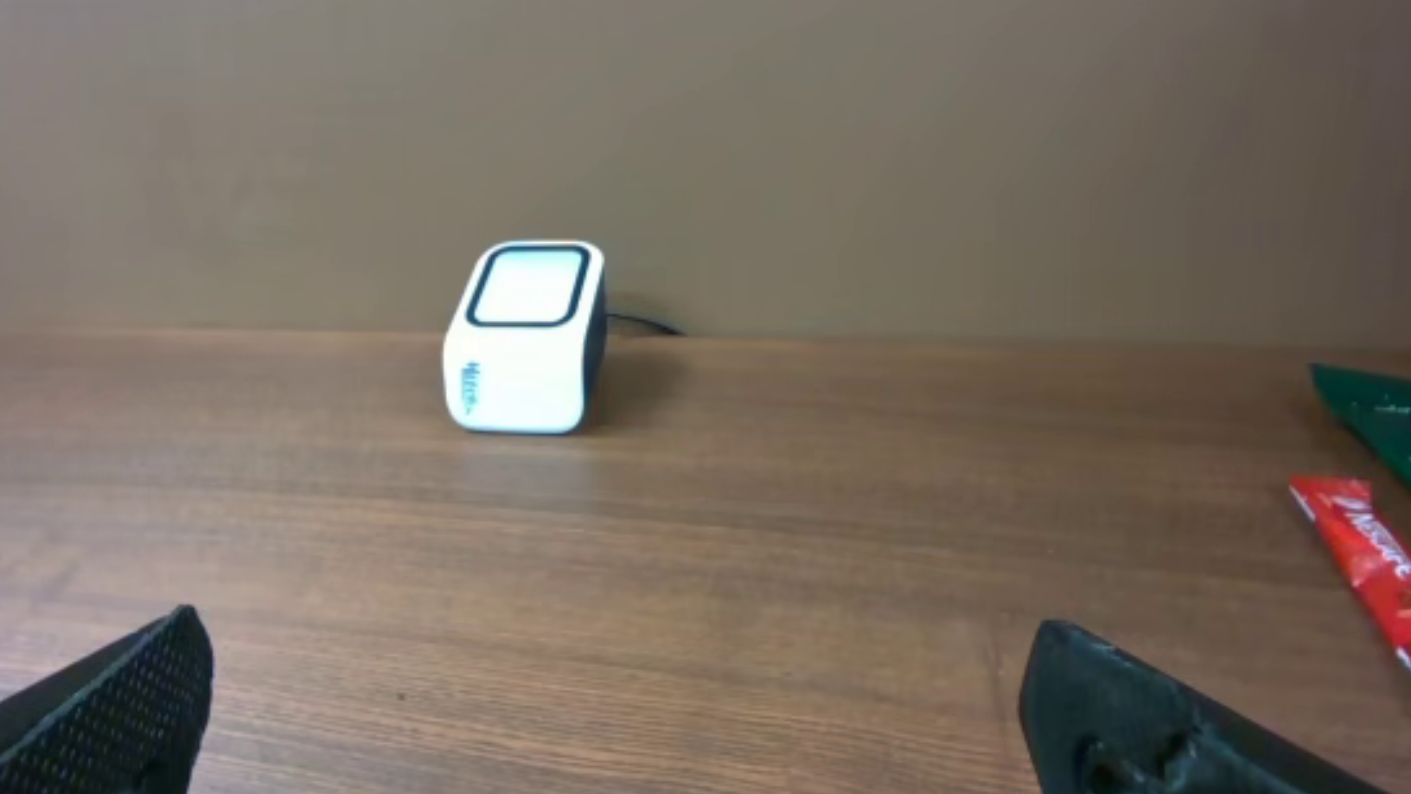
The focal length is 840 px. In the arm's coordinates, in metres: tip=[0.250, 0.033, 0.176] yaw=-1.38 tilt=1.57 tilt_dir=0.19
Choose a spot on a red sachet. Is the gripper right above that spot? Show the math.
Red sachet: pixel (1394, 587)
Going straight down, the gripper lands: below the picture
Error right in the picture ≈ 0.305 m
Error up in the picture ≈ 0.201 m
Picture right, in the arm's axes = (cos(yaw), sin(yaw)) = (cos(-1.38), sin(-1.38)) = (0.190, -0.982)
Picture up, in the arm's axes = (-sin(yaw), cos(yaw)) = (0.982, 0.190)
Move = error right × picture right + error up × picture up = 0.305 × (0.190, -0.982) + 0.201 × (0.982, 0.190) = (0.255, -0.261) m
Goal = tip + move = (0.250, 0.033) + (0.255, -0.261) = (0.505, -0.228) m
Length of the move = √(0.255² + (-0.261)²) = 0.365 m
Lined up (within 0.02 m)? 0.365 ≥ 0.02, so no
